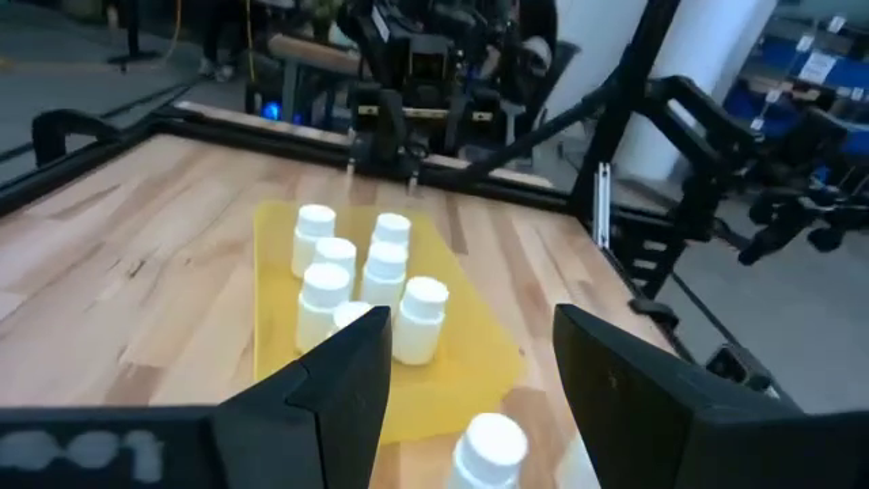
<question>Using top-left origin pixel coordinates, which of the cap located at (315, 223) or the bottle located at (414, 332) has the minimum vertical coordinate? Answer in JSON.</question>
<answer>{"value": "the cap"}</answer>
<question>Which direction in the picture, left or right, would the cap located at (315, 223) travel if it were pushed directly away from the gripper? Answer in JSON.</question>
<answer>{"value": "left"}</answer>
